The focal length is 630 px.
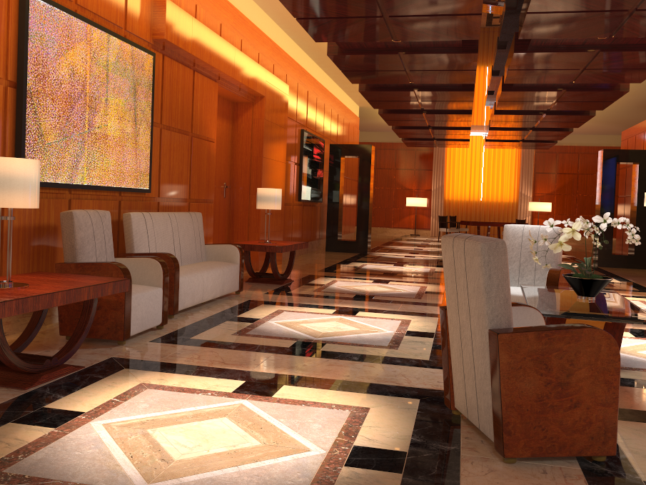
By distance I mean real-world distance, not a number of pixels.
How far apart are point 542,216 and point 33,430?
23929mm

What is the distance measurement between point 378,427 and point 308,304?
3.74m

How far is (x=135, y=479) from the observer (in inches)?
96.5

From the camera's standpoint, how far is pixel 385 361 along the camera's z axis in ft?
14.7

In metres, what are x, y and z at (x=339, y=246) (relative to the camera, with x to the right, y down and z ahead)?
(0.38, 0.10, 14.64)

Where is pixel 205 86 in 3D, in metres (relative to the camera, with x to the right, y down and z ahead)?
(-1.48, -1.98, 7.95)

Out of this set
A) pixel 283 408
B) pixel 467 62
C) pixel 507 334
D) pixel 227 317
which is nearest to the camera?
pixel 507 334

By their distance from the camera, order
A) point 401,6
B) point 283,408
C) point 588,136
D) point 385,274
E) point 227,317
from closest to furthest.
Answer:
point 283,408, point 227,317, point 401,6, point 385,274, point 588,136

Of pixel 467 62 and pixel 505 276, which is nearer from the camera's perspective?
pixel 505 276

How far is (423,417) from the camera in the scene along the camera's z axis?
3308mm

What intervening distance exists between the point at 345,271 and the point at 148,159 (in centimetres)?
464

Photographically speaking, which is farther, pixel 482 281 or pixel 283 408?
pixel 283 408

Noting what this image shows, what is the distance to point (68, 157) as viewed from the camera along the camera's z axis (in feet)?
17.0

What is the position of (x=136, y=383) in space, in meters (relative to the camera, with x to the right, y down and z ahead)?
(-1.08, 0.82, 3.69)

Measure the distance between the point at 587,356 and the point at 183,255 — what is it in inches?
189

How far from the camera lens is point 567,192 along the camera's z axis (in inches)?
960

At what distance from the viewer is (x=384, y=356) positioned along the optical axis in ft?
15.2

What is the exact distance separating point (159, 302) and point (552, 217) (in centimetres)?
2203

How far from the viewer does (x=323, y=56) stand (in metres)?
13.1

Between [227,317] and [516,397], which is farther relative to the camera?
[227,317]

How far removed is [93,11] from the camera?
550cm

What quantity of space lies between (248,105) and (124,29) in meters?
3.90

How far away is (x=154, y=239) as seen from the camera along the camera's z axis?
6.13 meters
